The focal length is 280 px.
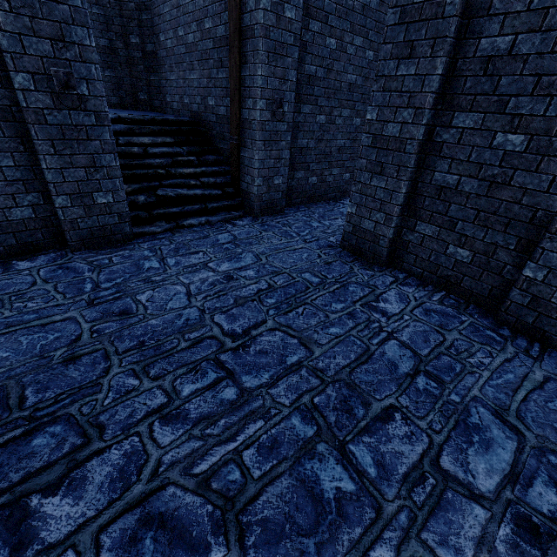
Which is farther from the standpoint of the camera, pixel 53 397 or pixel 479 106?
pixel 479 106

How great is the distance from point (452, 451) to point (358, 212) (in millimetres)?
3798

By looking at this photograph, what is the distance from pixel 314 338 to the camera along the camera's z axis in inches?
129

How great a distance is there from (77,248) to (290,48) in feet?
17.8

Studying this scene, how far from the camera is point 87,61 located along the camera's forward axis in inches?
147

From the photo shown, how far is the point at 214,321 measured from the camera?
11.2ft

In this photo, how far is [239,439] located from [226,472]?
24 centimetres

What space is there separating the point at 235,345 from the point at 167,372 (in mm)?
736

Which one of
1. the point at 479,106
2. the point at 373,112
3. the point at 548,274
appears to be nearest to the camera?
the point at 548,274

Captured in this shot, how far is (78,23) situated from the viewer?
3.55 metres

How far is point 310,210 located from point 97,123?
5019 mm

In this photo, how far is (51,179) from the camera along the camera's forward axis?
13.3 feet

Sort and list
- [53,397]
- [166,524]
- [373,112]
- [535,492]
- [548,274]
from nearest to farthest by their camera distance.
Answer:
1. [166,524]
2. [535,492]
3. [53,397]
4. [548,274]
5. [373,112]

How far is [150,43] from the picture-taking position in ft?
28.4

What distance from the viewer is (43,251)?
4570mm

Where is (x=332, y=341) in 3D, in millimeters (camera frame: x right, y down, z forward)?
(629, 742, 3273)

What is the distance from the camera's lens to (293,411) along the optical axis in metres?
2.47

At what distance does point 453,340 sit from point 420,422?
1.42 meters

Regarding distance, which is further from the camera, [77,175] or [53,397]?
[77,175]

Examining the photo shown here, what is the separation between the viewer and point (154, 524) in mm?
1746

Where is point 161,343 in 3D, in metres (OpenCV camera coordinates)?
(-1.28, 0.71, 3.05)

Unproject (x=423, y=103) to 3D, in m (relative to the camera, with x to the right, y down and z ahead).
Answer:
(1.96, -2.38, 3.77)

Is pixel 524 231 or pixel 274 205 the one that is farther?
pixel 274 205
